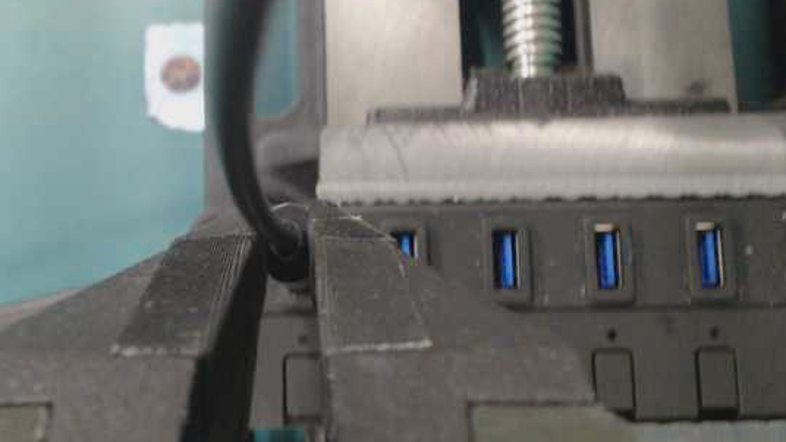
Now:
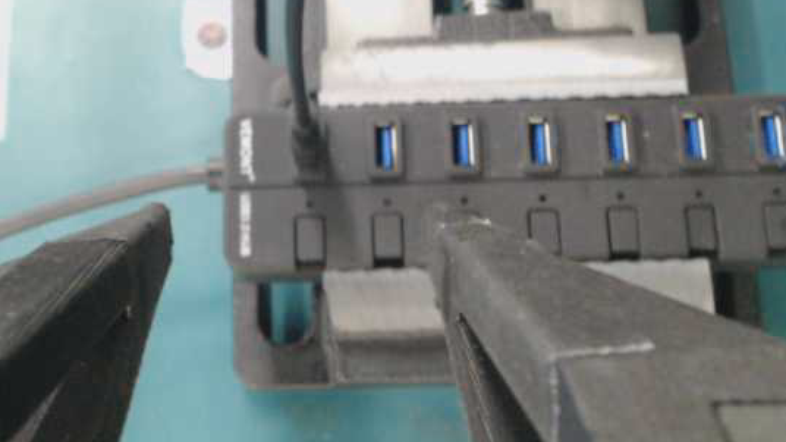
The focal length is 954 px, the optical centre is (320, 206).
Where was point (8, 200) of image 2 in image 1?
out of view
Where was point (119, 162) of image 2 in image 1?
[64, 237]
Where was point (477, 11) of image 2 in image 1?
[523, 70]
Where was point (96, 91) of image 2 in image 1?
[35, 145]
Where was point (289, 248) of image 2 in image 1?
[278, 398]
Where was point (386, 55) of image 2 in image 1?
[406, 134]
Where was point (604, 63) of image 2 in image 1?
[694, 151]
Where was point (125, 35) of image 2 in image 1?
[72, 74]
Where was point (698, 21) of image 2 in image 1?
out of view
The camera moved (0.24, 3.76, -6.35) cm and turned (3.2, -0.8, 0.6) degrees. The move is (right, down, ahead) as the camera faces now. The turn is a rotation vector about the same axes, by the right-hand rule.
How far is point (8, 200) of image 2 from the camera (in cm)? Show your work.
Same point in image 1: out of view, so can't triangulate
Estimated depth ≈ 31.5 cm
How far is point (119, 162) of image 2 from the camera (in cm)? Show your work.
Same point in image 1: (64, 237)
Lens distortion: small
Without the rotation = (64, 237) rotated by (-3.2, 0.8, -0.6) degrees = (78, 293)
Parallax in y = 293 − 162 = 131 px
Pixels from centre = 293 − 206 = 87 px
Depth = (focal length × move down − pixels from centre × move ahead) / parallax = (954 × 3.76 − 87 × (-6.35)) / 131 = (3587.04 − (-552.45)) / 131 = 4139.49 / 131 = 31.6 cm
